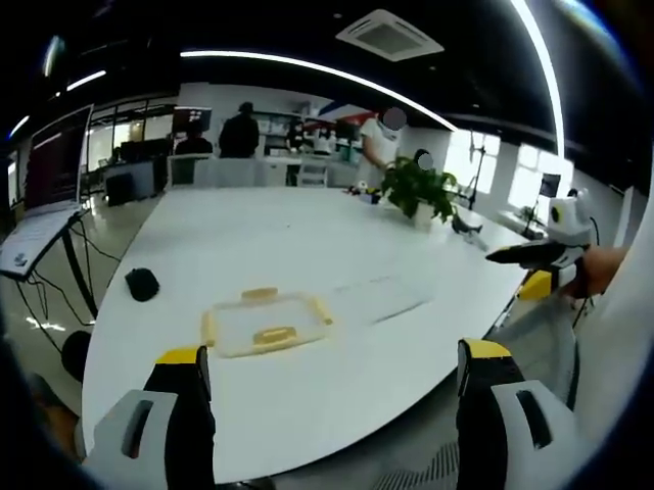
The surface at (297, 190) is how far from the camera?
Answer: It's about 1176 millimetres away.
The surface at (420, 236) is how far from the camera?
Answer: It's about 807 millimetres away.
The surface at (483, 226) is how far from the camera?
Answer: It's about 1239 millimetres away.
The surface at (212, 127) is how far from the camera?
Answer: It's about 3729 millimetres away.
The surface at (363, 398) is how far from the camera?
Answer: It's about 221 millimetres away.
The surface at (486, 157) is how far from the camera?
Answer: It's about 4193 millimetres away.
